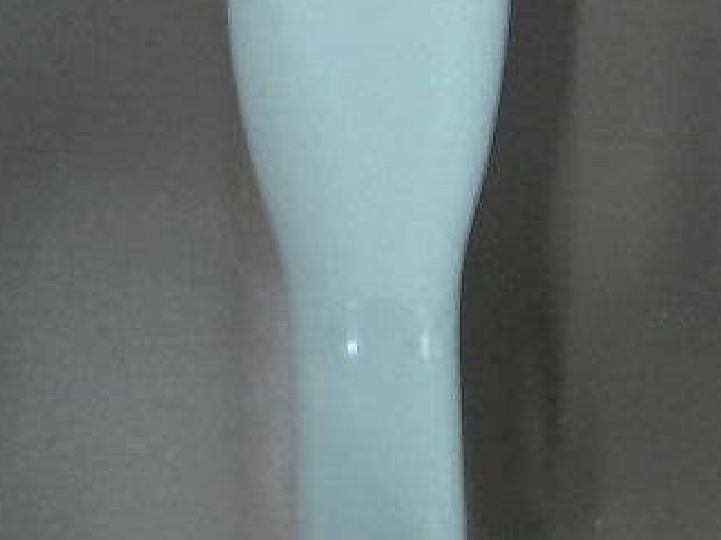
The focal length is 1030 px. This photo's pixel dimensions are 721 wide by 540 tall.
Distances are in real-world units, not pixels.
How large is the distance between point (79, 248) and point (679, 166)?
124 mm

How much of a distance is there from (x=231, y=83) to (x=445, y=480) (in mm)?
101

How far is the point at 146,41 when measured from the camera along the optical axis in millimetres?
205

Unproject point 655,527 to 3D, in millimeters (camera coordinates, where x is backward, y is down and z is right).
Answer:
(-233, 58, 66)

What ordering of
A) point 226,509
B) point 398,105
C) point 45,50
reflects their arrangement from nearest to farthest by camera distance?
point 398,105, point 45,50, point 226,509

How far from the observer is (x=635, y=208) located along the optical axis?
0.718ft

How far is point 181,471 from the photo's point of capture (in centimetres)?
22.2

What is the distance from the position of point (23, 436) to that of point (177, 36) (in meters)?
0.090

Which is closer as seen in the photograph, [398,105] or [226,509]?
[398,105]

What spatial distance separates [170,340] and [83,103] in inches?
2.01

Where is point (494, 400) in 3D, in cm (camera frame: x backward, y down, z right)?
(-22.4, 2.8, 2.9)

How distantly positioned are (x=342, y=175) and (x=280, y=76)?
1.6 cm

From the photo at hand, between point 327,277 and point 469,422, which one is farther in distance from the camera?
point 469,422

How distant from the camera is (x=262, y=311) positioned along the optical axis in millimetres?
216

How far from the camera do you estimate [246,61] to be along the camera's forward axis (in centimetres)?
14.5

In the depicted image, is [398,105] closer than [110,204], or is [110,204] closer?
[398,105]

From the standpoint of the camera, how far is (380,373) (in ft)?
0.456

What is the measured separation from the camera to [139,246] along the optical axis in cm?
21.2

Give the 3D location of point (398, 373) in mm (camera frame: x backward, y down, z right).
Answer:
(-139, 14, 5)

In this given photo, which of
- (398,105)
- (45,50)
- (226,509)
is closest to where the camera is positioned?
(398,105)

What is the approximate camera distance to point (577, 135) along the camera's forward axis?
21.5cm

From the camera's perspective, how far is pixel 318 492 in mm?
139
